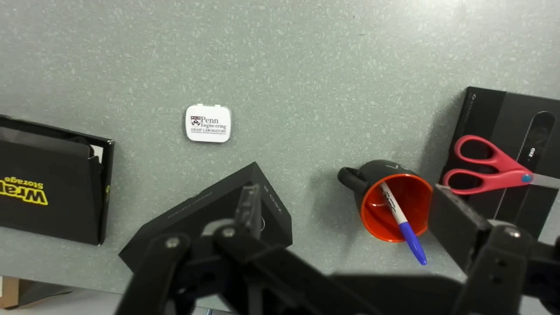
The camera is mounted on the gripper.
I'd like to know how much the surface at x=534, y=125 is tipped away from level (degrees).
Around 3°.

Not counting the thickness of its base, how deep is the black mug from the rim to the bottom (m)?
Around 0.077 metres.

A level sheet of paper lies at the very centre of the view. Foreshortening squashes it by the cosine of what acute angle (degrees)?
Around 17°.

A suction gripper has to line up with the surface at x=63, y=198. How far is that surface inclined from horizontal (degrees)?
Around 15°.

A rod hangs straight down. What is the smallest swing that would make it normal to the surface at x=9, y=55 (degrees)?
Around 0°.

